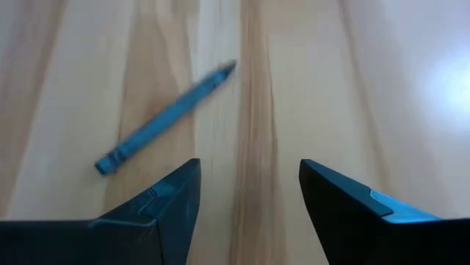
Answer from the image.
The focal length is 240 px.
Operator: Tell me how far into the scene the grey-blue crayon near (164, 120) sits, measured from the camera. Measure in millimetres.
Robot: 116
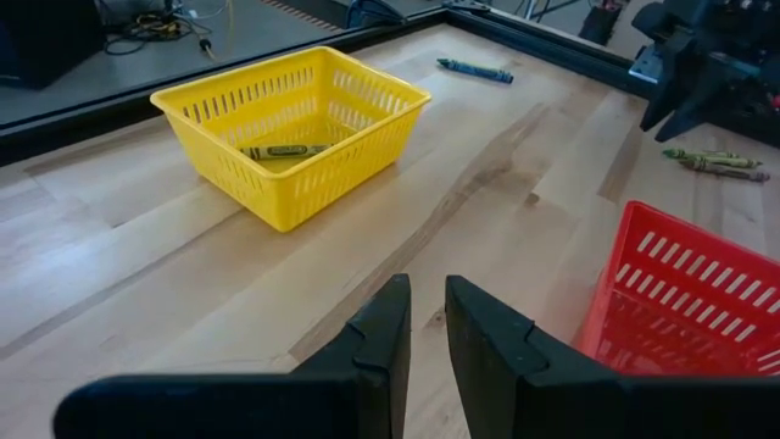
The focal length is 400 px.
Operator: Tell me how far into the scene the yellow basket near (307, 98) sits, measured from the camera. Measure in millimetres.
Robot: 331
